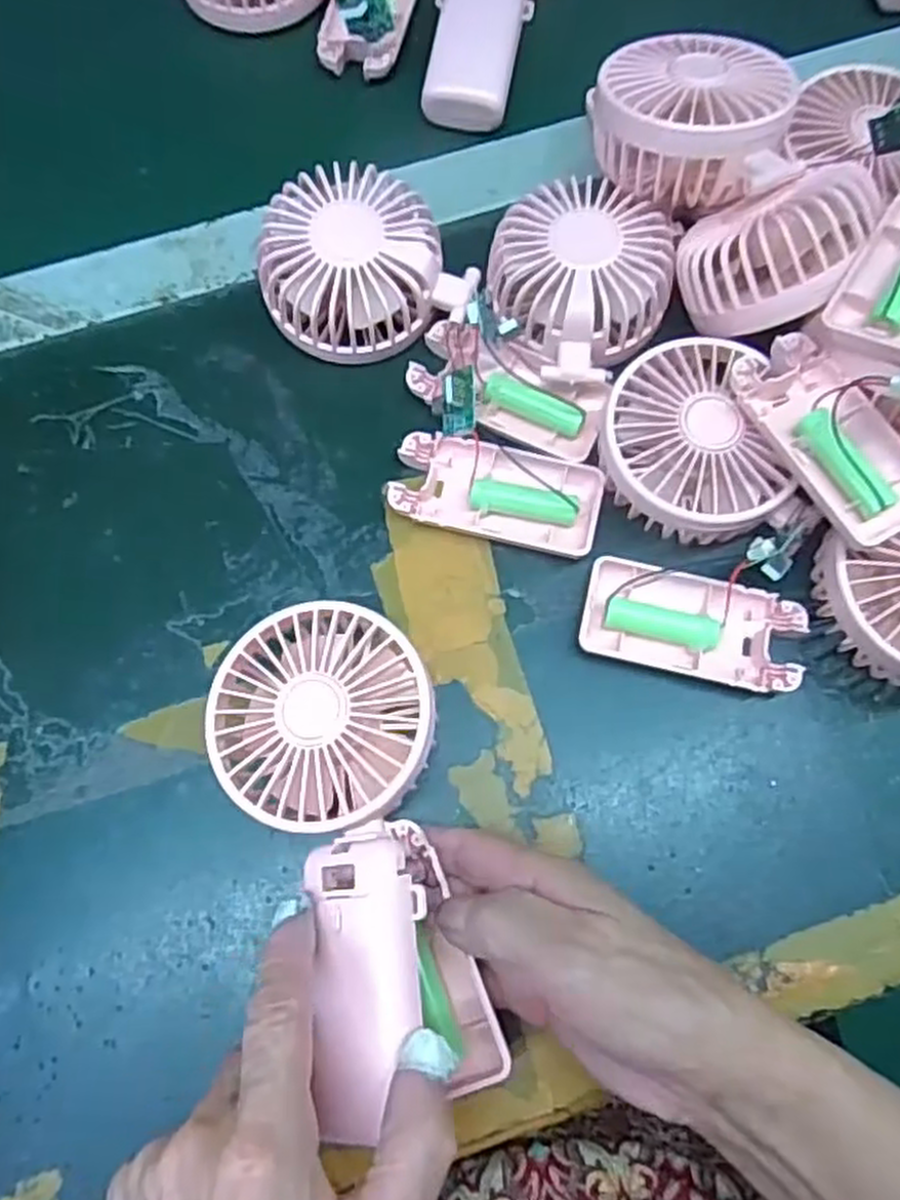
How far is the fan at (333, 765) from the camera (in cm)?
29.7
